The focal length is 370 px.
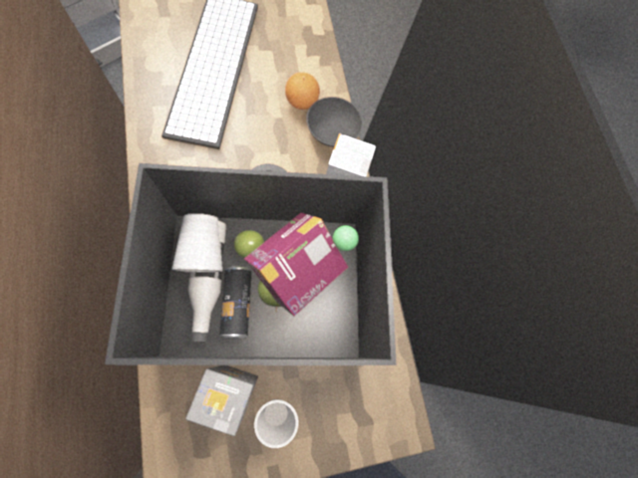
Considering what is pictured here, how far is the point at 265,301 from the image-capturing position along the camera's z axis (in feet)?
2.305

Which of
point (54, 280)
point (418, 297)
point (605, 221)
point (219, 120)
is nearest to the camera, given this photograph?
point (605, 221)

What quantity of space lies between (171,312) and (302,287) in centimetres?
28.7

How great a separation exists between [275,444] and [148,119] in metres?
0.727

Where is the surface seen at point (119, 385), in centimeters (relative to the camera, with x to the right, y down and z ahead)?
(-52.4, 38.6, 97.1)

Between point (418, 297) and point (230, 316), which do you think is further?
point (418, 297)

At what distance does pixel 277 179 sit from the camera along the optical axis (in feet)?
2.022

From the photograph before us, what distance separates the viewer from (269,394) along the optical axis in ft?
2.320

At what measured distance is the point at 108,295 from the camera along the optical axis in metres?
0.985

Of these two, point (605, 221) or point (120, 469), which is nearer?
point (605, 221)

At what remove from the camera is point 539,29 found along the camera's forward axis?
739 mm

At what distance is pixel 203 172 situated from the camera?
594 mm

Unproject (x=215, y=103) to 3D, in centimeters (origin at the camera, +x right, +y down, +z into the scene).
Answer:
(-23.9, -31.6, 85.9)

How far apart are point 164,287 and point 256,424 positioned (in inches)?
12.27

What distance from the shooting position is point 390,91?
4.910 ft

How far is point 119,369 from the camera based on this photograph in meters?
0.985

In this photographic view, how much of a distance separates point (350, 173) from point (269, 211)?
189mm
